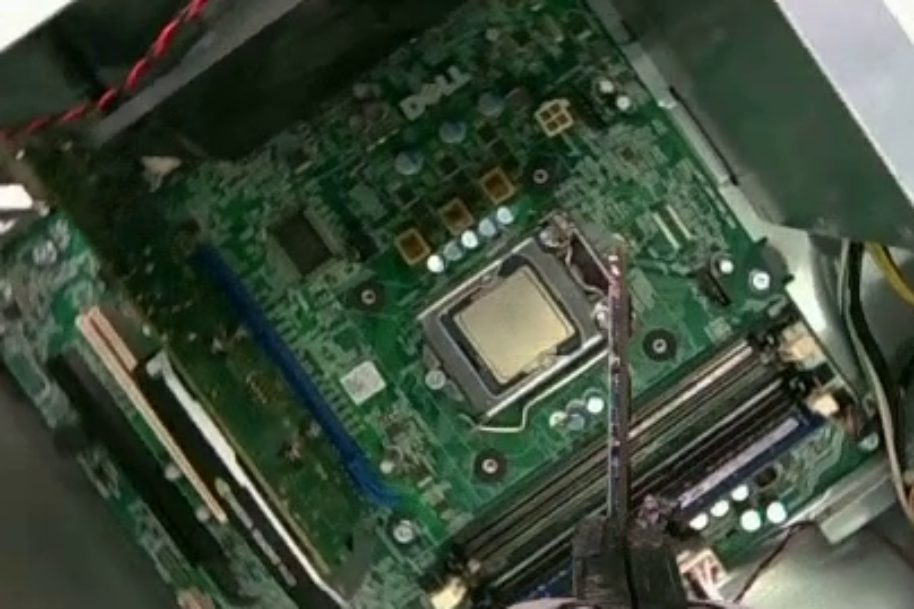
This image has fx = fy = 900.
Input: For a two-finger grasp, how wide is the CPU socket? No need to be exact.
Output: 0.06 meters
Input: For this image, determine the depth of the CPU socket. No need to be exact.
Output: 0.32 meters
